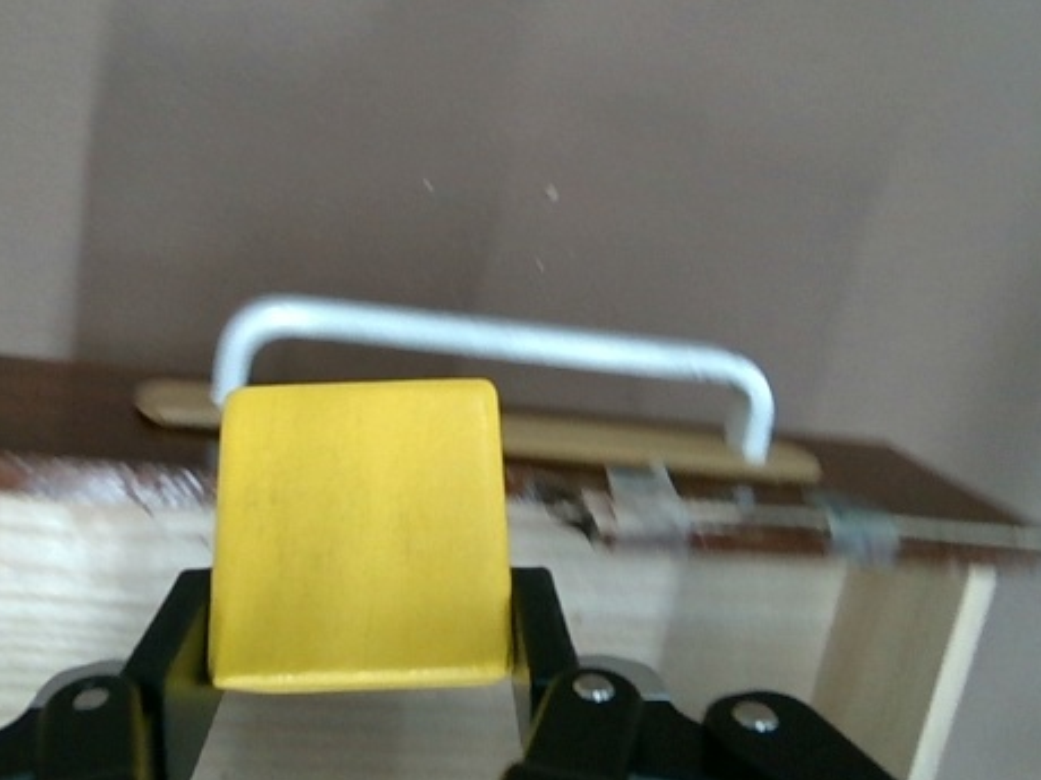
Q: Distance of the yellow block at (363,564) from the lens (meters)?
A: 0.141
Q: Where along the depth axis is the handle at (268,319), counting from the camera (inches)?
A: 9.3
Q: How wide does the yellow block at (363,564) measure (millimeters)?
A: 47
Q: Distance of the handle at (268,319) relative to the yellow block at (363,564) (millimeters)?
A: 107
